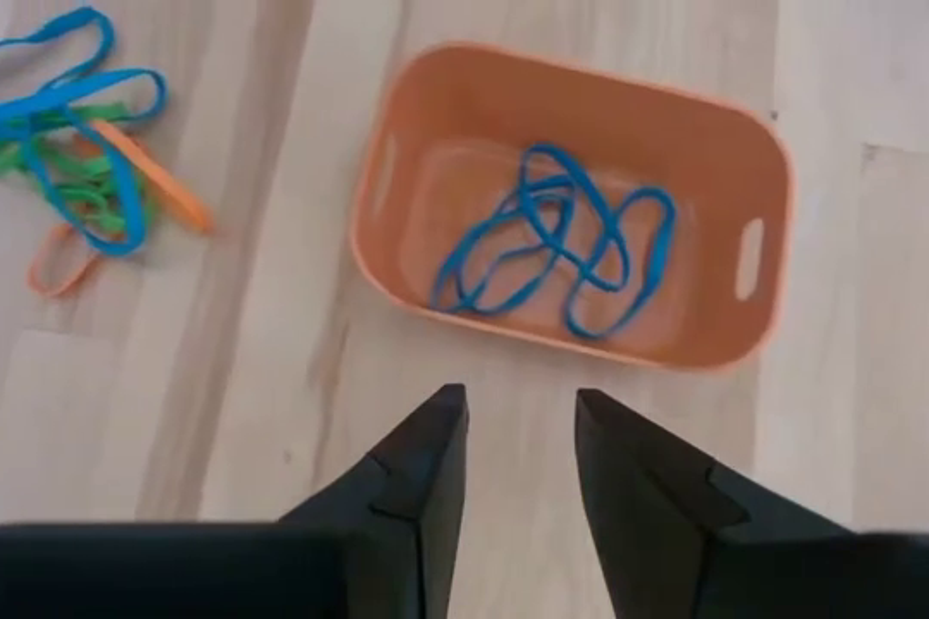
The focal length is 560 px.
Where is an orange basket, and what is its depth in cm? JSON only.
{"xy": [480, 102], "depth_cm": 23.4}
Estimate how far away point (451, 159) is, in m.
0.258
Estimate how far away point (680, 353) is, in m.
0.236
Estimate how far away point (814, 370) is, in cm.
25.5
